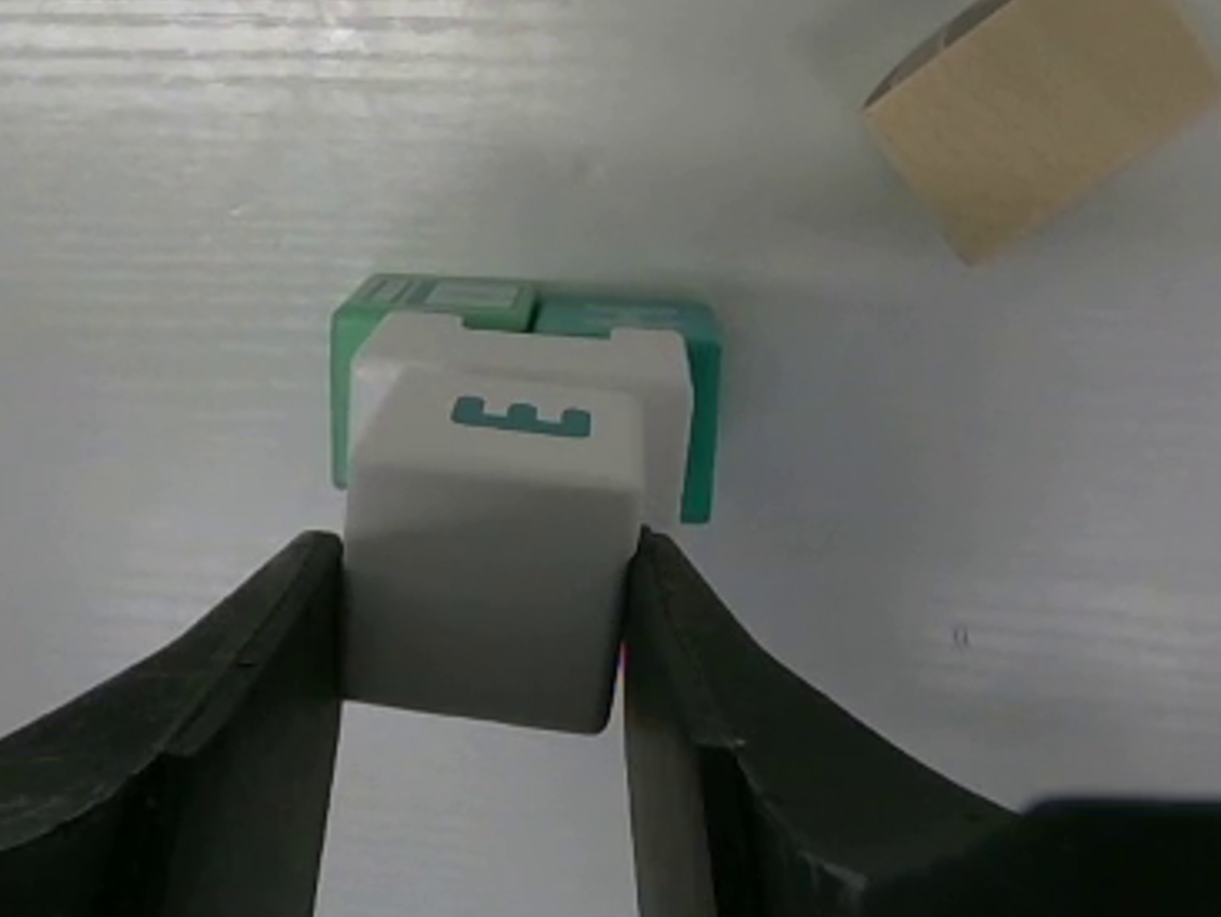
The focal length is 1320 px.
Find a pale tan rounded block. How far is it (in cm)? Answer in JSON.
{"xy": [1045, 95], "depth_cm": 19.1}
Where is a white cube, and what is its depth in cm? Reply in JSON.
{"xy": [498, 511], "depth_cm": 13.4}
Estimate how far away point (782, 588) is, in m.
0.238
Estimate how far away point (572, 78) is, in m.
0.216
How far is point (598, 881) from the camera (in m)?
0.257
